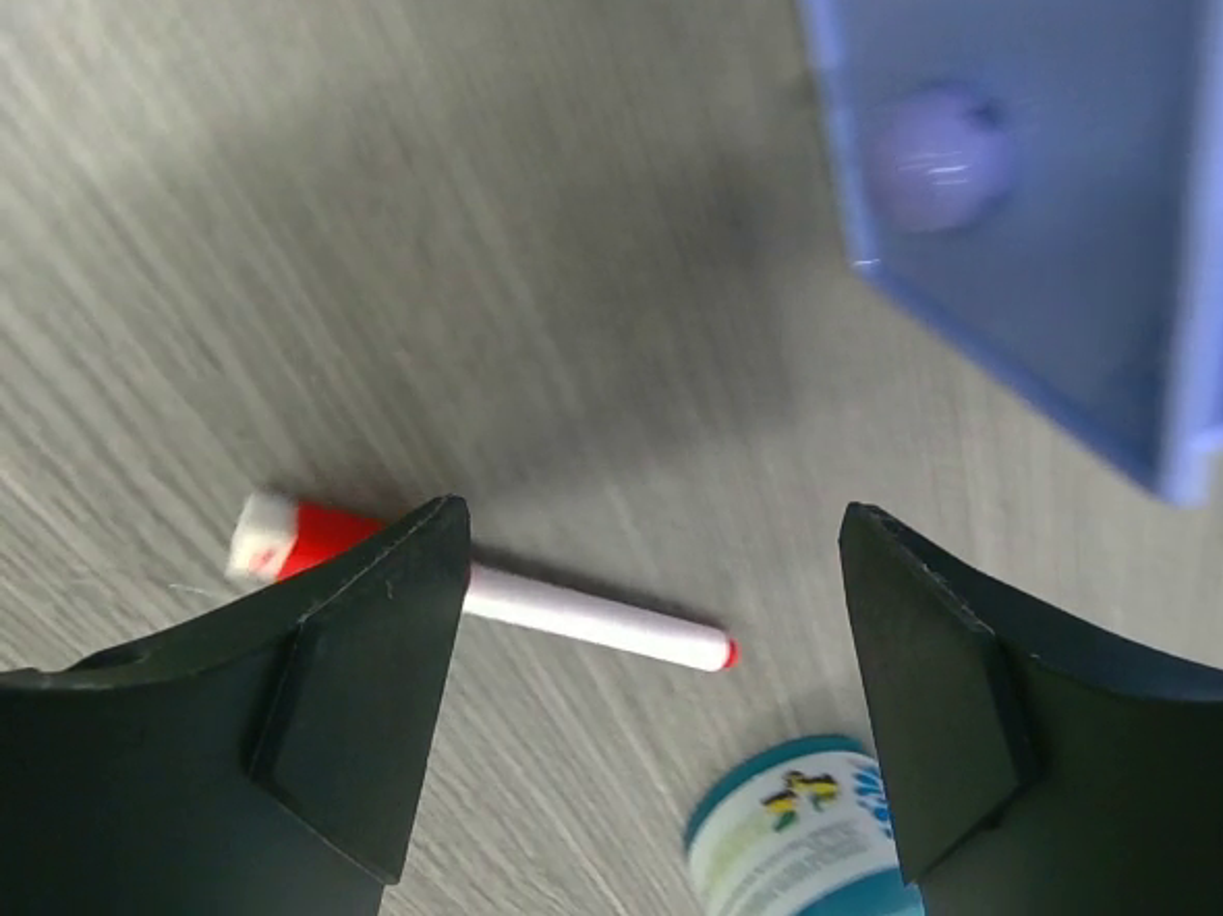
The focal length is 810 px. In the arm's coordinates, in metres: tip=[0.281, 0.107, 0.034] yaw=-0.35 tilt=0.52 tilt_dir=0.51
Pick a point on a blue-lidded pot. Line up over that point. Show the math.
Blue-lidded pot: at (790, 838)
Going straight down, the gripper lands at: (622, 468)
Gap right in the picture: about 0.036 m
Gap up in the picture: about -0.104 m
Picture right, in the arm's axes = (cos(yaw), sin(yaw)) = (cos(-0.35), sin(-0.35)) = (0.939, -0.343)
Picture up, in the arm's axes = (-sin(yaw), cos(yaw)) = (0.343, 0.939)
Move = gap right * picture right + gap up * picture up = 0.036 * (0.939, -0.343) + (-0.104) * (0.343, 0.939) = (-0.002, -0.110) m
Target = tip + move = (0.281, 0.107) + (-0.002, -0.110) = (0.279, -0.003) m
Distance to move = sqrt((-0.002)^2 + (-0.110)^2) = 0.110 m
Lined up before the move (within 0.02 m)? 0.110 >= 0.02, so no
